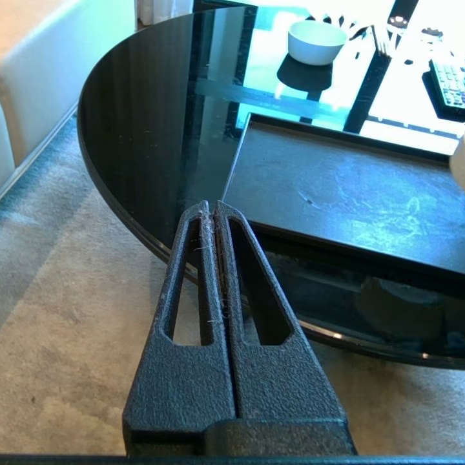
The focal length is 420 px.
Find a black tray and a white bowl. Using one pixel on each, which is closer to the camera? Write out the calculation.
Black tray: pixel (357, 196), depth ≈ 56.1 cm
White bowl: pixel (317, 39), depth ≈ 87.0 cm
Comparison: 56.1 < 87.0
Closer: black tray
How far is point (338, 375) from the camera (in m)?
0.860
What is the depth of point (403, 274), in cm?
47.6
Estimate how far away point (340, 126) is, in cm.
68.9
